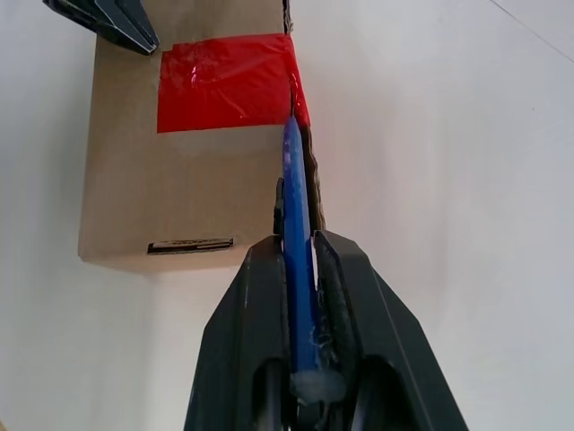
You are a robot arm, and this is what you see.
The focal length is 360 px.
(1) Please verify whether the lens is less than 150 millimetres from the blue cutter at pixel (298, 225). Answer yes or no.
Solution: Yes
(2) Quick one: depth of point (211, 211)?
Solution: 133 millimetres
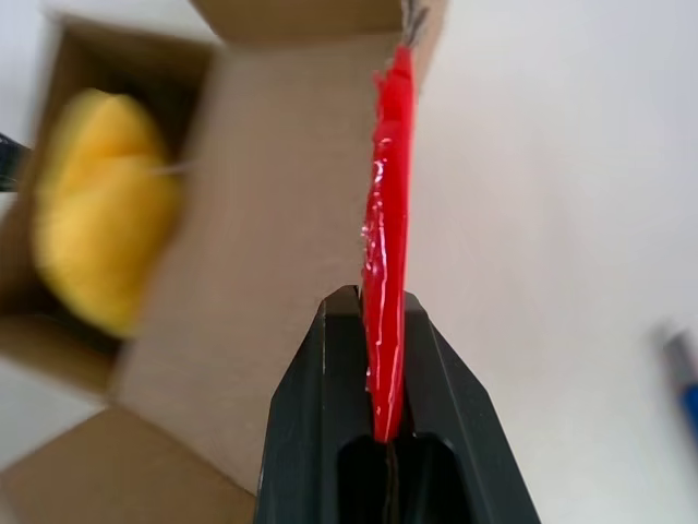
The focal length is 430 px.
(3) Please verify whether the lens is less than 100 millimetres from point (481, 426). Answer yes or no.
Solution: Yes
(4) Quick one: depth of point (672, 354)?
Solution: 154 millimetres
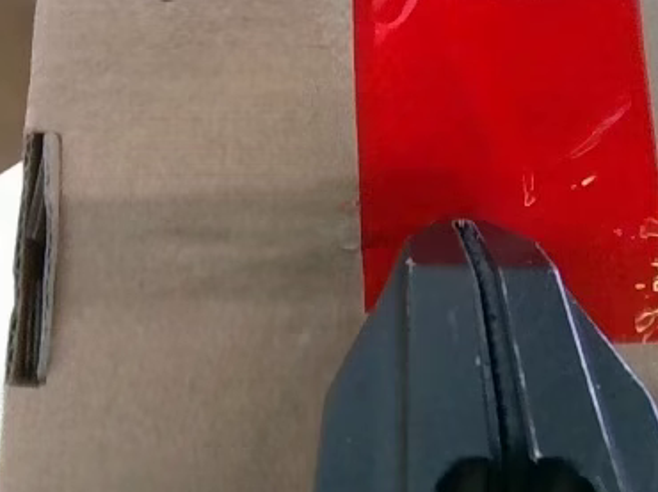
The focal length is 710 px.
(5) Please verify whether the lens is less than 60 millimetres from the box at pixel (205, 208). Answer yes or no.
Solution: No
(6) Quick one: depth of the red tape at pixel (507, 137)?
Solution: 110 millimetres
